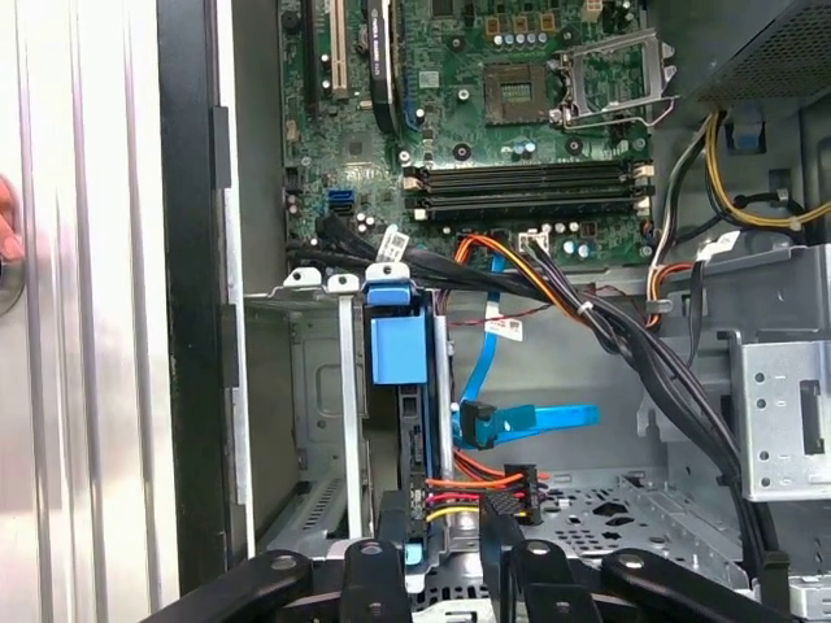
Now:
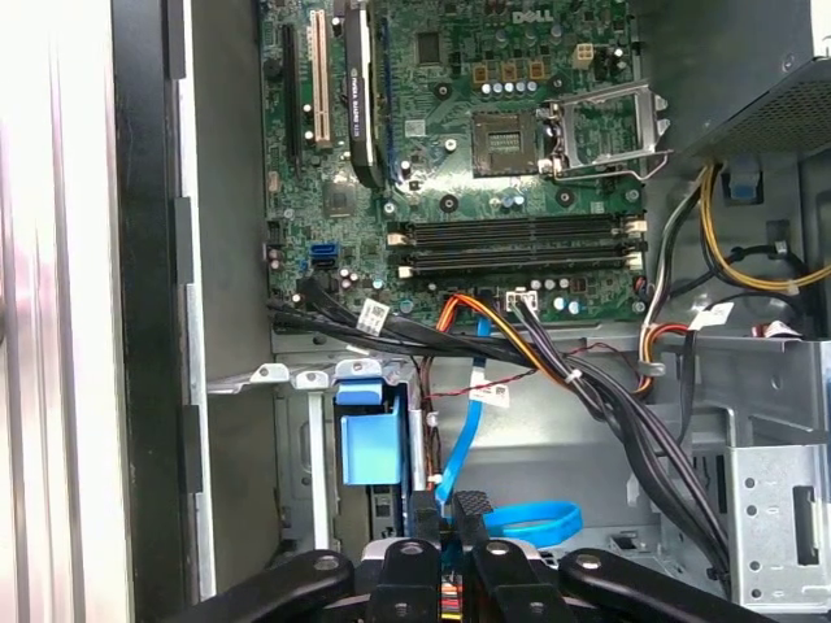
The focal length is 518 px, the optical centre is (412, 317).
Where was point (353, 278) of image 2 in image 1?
[369, 222]
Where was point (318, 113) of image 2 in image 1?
[336, 62]
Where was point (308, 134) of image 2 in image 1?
[325, 83]
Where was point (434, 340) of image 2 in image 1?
[452, 271]
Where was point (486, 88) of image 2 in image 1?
[498, 40]
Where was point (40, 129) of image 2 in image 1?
[60, 82]
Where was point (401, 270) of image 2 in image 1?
[417, 213]
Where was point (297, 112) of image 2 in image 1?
[315, 62]
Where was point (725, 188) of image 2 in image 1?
[728, 139]
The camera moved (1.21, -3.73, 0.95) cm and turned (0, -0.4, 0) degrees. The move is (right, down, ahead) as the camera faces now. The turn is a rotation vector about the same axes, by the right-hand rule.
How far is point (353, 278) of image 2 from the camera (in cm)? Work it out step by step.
Match in image 1: (369, 222)
Lens distortion: small
Corrected for the turn = (369, 222) rotated by (0, 0.4, 0) degrees = (373, 222)
Parallax in y = 222 - 278 = -56 px
Pixels from centre = 222 - 317 = -95 px
Depth = (focal length * move down - pixels from centre * move ahead) / parallax = (518 * (-3.73) - (-95) * 0.95) / (-56) = (-1932.14 - (-90.25)) / (-56) = -1841.89 / (-56) = 32.9 cm
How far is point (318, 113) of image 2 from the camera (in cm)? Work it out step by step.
Match in image 1: (336, 62)
Lens distortion: small
Corrected for the turn = (336, 62) rotated by (0, 0.4, 0) degrees = (340, 62)
Parallax in y = 62 - 113 = -51 px
Pixels from centre = 62 - 317 = -255 px
Depth = (focal length * move down - pixels from centre * move ahead) / parallax = (518 * (-3.73) - (-255) * 0.95) / (-51) = (-1932.14 - (-242.25)) / (-51) = -1689.89 / (-51) = 33.1 cm
